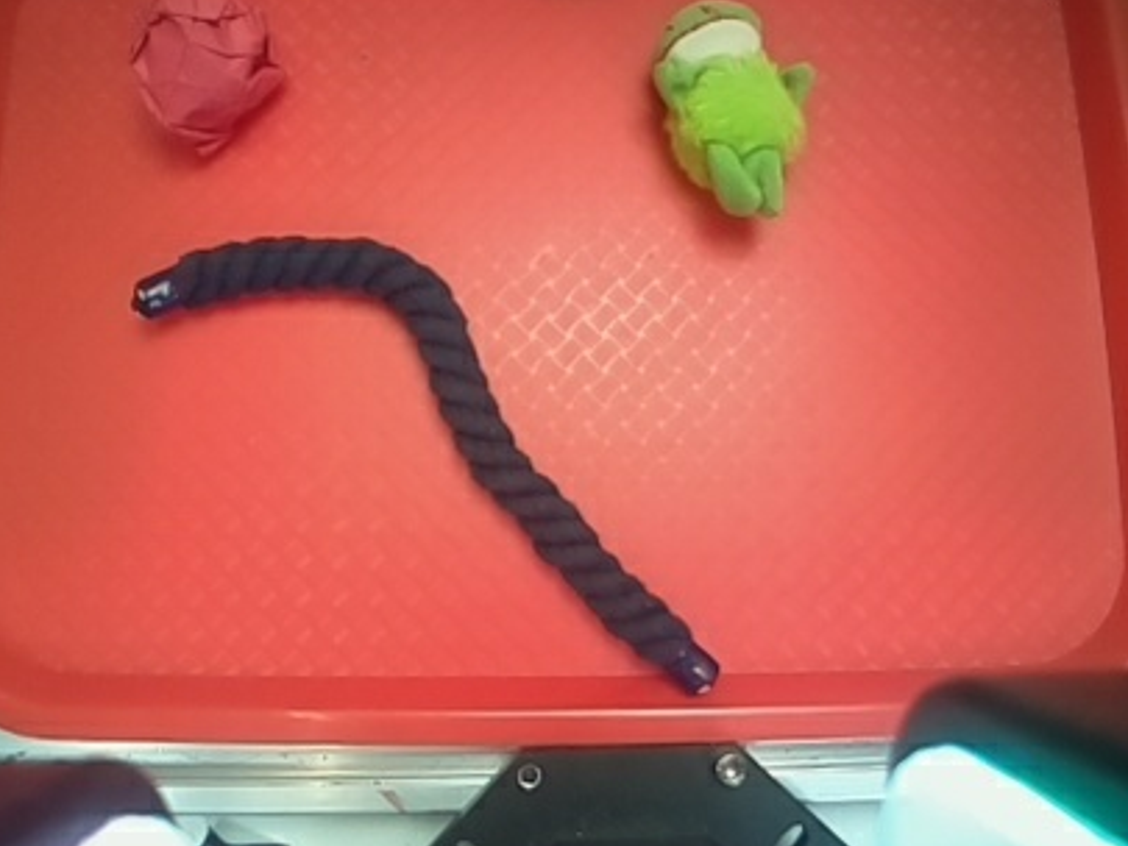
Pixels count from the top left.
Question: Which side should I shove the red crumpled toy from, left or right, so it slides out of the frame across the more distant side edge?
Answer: left

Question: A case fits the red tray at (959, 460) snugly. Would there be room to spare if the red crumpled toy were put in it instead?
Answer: yes

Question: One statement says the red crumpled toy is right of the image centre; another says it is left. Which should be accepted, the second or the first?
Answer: the second

